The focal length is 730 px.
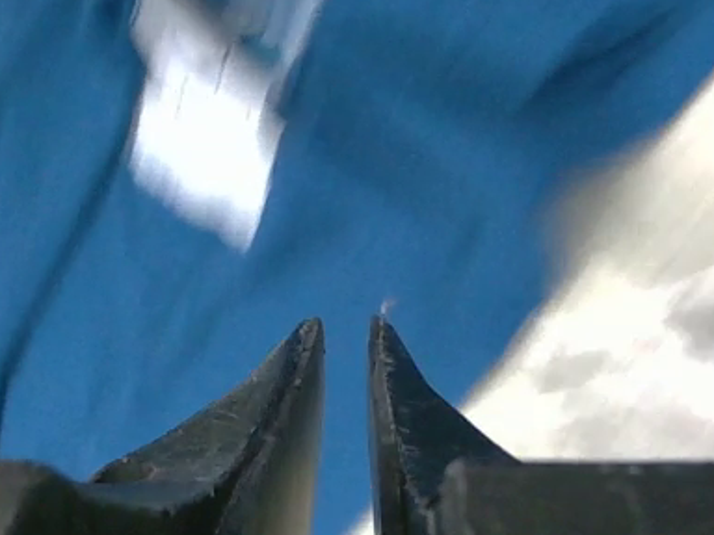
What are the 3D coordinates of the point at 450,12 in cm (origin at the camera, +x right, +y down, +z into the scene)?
(2.4, -6.6, 18.6)

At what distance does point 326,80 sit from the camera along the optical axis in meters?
0.210

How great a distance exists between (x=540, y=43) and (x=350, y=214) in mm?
77

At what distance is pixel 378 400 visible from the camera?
0.102m

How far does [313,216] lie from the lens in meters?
0.231

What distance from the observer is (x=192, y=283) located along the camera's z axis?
26.6 cm

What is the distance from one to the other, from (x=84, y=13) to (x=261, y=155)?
0.080 meters

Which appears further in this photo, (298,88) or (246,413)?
(298,88)

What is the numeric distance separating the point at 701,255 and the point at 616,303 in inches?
1.03

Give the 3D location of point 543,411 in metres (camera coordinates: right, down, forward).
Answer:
(0.057, 0.044, 0.221)

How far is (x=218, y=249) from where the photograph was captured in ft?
0.842

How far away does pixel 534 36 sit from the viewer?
17.9 cm

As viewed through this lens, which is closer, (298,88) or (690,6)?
(690,6)

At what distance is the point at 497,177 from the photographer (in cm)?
19.9

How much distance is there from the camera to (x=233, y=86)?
234mm

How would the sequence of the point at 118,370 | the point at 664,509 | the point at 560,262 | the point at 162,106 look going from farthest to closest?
the point at 118,370
the point at 162,106
the point at 560,262
the point at 664,509

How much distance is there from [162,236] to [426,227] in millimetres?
107

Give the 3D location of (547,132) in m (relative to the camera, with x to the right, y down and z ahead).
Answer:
(0.050, -0.035, 0.189)

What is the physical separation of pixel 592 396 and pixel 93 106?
0.195m

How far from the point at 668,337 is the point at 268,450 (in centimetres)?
14.8

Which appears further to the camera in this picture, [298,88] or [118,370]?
[118,370]

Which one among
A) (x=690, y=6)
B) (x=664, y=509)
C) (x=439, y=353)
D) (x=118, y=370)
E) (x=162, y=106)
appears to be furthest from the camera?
(x=118, y=370)

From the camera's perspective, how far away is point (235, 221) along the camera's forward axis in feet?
0.827
